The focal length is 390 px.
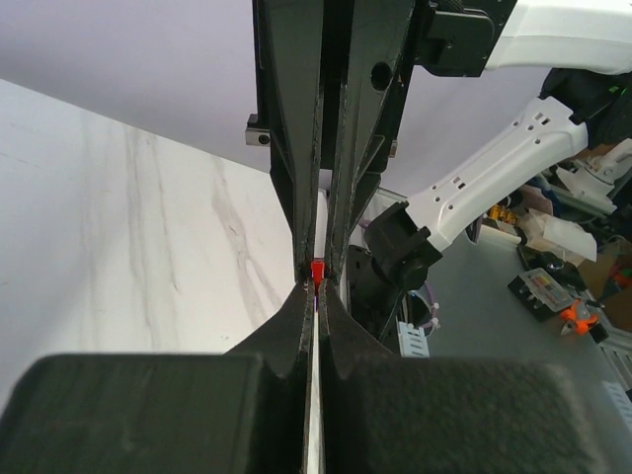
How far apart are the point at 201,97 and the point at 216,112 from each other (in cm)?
3.3

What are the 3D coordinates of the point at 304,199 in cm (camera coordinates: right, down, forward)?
(-0.4, -1.5, 14.7)

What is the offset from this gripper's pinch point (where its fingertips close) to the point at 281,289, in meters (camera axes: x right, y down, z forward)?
(-0.038, 0.049, 0.359)

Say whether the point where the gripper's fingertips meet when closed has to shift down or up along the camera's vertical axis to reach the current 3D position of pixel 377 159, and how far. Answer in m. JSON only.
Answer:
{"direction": "up", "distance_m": 0.057}

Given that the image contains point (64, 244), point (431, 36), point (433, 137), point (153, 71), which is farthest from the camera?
point (433, 137)

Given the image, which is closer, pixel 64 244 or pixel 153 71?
pixel 64 244

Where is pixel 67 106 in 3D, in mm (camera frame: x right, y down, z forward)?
(-402, -215, 619)

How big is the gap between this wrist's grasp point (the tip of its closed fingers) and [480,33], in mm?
202

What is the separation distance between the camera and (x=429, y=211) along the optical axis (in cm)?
44.1

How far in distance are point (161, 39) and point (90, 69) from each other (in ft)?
0.453

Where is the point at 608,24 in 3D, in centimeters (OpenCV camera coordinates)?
(22.4, -16.4, 29.4)

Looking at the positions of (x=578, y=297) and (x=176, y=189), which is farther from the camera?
(x=578, y=297)

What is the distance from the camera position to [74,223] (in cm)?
46.1

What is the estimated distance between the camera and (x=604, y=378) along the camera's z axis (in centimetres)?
63.1

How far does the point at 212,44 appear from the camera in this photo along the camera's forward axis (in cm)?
58.8

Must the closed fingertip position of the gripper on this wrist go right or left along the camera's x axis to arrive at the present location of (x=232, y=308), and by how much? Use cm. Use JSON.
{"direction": "left", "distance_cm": 9.2}

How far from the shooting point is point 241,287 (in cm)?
48.6

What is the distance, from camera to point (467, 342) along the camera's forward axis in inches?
22.42

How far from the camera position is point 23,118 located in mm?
559

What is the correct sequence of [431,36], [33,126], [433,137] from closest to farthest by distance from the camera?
1. [431,36]
2. [33,126]
3. [433,137]

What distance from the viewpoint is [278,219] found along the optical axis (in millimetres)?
609

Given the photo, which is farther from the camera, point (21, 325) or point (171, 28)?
point (171, 28)

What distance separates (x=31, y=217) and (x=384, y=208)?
55.4cm

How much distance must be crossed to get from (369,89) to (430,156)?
2.073ft

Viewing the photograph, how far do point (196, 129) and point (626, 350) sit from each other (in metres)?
0.884

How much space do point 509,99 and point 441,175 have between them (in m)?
0.177

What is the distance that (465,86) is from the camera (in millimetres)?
645
